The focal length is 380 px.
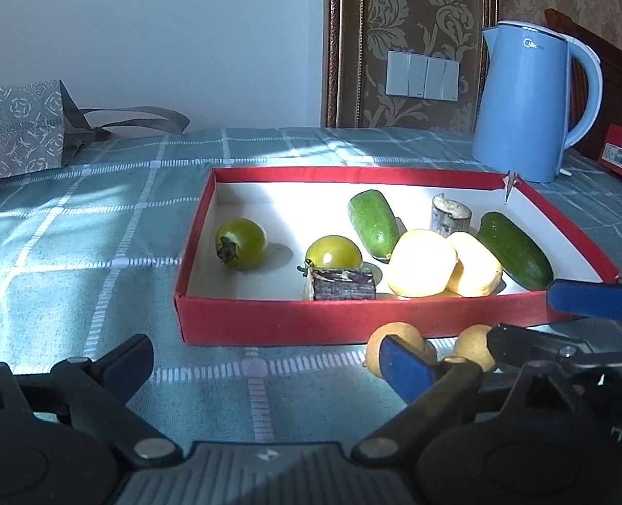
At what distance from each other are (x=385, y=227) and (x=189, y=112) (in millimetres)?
550

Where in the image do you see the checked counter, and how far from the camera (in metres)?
(74, 248), 0.260 metres

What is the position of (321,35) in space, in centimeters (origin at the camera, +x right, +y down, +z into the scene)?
(2.9, -39.4, 61.4)

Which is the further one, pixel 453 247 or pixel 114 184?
pixel 114 184

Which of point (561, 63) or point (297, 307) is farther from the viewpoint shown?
point (561, 63)

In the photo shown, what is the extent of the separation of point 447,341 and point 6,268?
0.316m

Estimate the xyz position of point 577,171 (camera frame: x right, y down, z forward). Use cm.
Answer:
(50.8, -14.7, 58.0)

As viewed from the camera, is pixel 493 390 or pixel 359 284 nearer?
pixel 493 390

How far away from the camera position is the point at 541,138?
1.540 feet

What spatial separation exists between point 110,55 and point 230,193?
495mm

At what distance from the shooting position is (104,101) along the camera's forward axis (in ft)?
2.010

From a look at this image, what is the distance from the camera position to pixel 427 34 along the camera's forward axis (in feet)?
2.143

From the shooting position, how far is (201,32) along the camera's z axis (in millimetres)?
597

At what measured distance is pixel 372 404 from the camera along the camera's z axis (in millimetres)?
171

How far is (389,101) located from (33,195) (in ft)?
2.096

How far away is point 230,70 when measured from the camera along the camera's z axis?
0.644 metres

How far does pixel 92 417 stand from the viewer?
0.063 metres

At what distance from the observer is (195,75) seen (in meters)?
0.635
